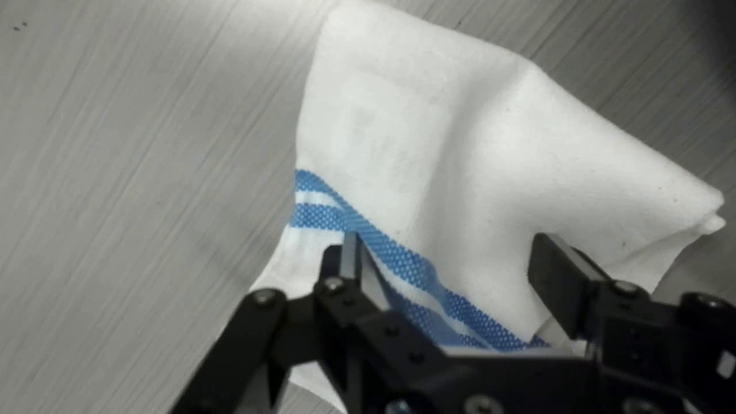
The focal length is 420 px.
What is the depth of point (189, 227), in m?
0.198
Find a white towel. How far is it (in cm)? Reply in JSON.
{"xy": [458, 158], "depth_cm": 15.1}
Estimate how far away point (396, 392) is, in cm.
8.4
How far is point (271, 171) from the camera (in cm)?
18.5
